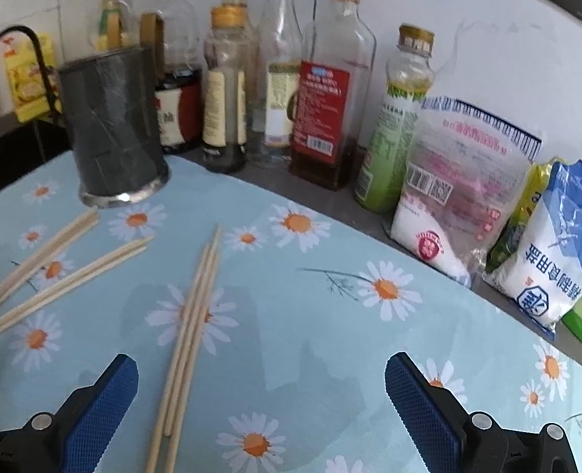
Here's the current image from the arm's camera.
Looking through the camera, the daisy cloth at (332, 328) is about 0.215 m away.
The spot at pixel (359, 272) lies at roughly 0.261 m from the camera.
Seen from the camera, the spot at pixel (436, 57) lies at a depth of 0.258 m.
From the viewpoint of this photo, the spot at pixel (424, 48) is 0.223 m away.
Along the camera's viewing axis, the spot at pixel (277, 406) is 0.167 m out.
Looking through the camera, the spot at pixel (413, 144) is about 0.264 m away.
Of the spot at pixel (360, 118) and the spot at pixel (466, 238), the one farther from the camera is the spot at pixel (360, 118).
